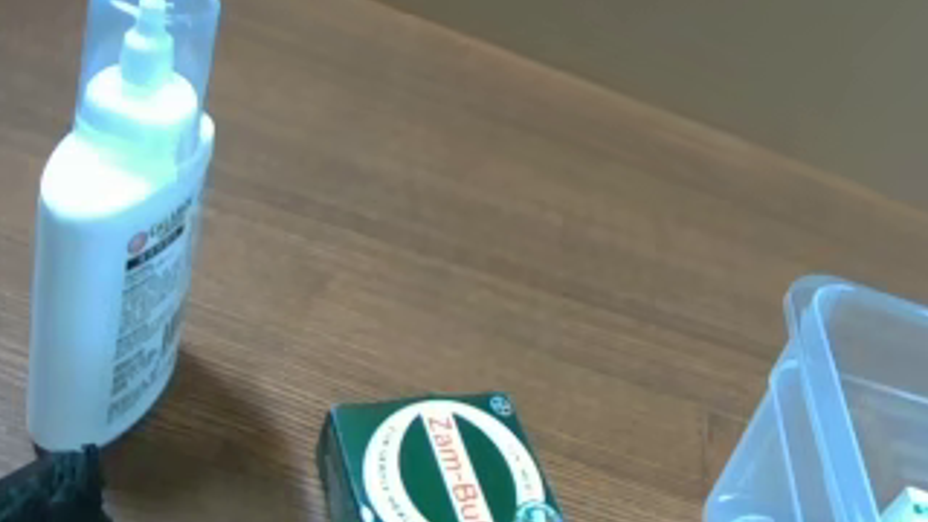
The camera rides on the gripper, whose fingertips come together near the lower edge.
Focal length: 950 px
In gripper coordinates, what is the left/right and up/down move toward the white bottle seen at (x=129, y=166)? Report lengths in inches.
left by 4.2 in, down by 1.1 in
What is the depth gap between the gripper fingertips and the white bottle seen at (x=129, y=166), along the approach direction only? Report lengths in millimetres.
136 mm
